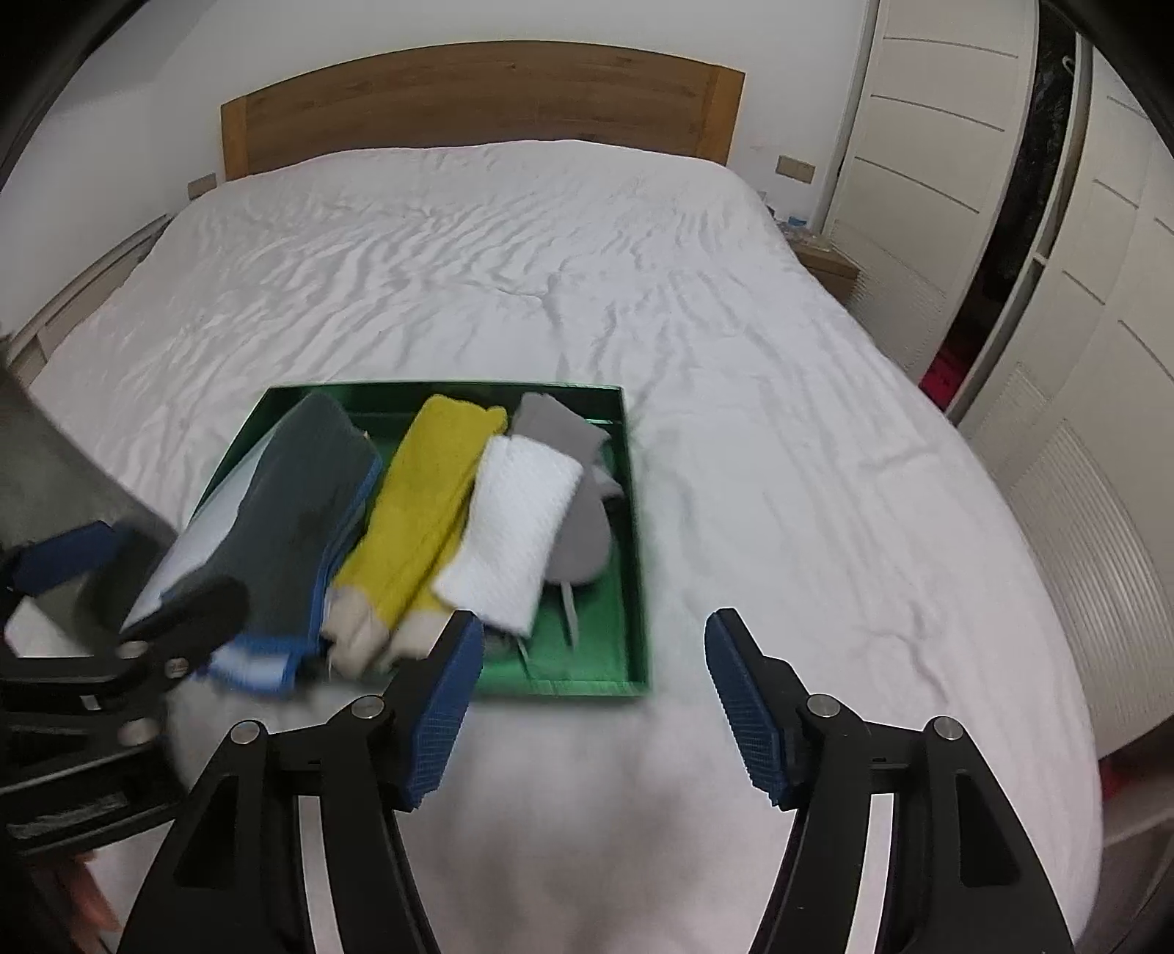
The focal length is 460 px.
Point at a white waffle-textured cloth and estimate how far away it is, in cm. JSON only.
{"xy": [523, 488], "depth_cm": 23.7}
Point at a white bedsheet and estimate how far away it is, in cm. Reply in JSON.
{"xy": [808, 494], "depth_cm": 30.7}
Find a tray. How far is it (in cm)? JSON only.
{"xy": [609, 664], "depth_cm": 22.0}
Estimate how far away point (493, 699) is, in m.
0.20
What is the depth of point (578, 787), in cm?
17.7
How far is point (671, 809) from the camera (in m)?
0.17
